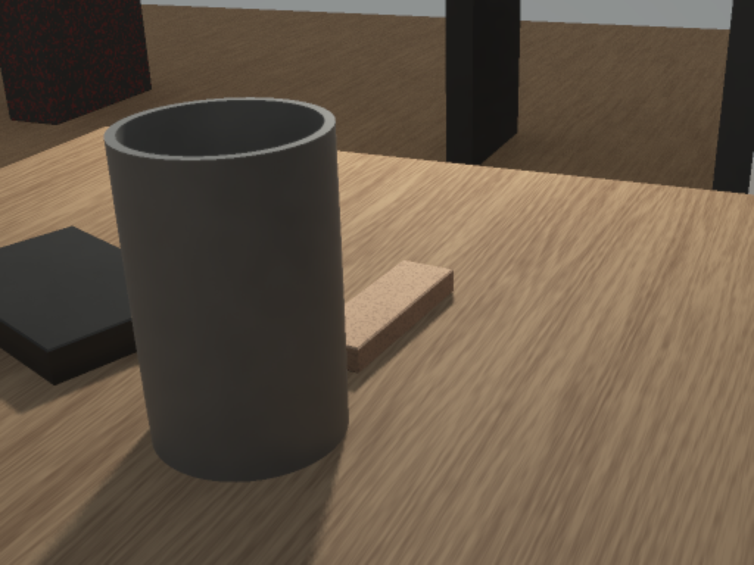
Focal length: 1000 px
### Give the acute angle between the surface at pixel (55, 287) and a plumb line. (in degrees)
90 deg.

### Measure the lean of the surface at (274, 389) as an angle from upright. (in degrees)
1 deg.

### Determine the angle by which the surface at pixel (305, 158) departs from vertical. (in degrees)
0 deg.

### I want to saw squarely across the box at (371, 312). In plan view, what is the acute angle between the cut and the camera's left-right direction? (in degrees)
31 deg.

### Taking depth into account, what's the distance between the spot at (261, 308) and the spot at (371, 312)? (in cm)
12 centimetres.

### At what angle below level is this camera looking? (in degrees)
24 deg.

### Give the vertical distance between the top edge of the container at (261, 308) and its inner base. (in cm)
12 centimetres.

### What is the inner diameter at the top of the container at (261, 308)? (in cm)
7 centimetres.

